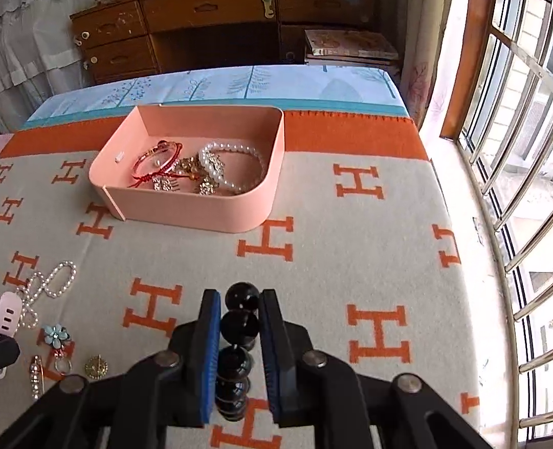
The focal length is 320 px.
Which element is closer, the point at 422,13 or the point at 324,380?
the point at 324,380

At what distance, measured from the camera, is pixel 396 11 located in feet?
2.54

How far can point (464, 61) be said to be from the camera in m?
0.66

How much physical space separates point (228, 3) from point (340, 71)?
71.0 centimetres

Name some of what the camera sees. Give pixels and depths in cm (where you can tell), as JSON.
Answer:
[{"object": "pink box", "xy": [197, 217], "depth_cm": 25.8}, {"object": "blanket", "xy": [340, 273], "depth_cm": 24.1}, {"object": "black bead bracelet", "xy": [238, 355]}]

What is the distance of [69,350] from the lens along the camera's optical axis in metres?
0.20

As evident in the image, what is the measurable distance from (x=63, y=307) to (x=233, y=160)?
22.5 cm

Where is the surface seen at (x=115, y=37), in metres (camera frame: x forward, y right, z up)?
(0.961, -0.619, 0.751)

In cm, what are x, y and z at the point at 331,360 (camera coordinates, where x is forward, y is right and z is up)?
(8.0, 1.6, -3.7)

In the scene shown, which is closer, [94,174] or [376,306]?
[376,306]

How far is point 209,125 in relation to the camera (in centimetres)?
33.3

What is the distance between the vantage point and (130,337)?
21.3 centimetres

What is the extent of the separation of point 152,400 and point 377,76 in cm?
49.8

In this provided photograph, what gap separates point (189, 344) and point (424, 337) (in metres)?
0.19

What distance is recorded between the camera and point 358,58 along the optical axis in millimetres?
739

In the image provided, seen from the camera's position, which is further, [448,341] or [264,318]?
[448,341]

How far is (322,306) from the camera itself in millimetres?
226

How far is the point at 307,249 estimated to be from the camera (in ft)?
0.84
